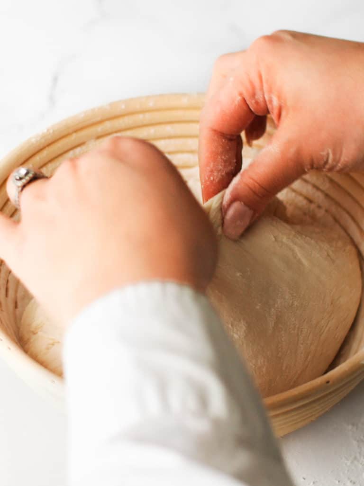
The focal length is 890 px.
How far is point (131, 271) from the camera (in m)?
0.376
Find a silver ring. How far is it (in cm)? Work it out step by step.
Position in the image: (24, 181)
Endpoints: (13, 202), (32, 169)
Span in the image = √((32 - 13)² + (202 - 169)²) = 38 px
Actual span ≈ 1.9 cm
Depth = focal length × actual span / span in the image = 890 × 1.9 / 38 = 44.5 cm
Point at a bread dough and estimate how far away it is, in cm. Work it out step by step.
Position in the image: (265, 294)
Endpoints: (22, 342), (359, 274)
Span in the image = √((359 - 22)² + (342 - 274)²) = 344 px
Actual span ≈ 21.6 cm
Depth = focal length × actual span / span in the image = 890 × 21.6 / 344 = 55.9 cm
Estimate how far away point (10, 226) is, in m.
0.426
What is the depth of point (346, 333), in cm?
59.4
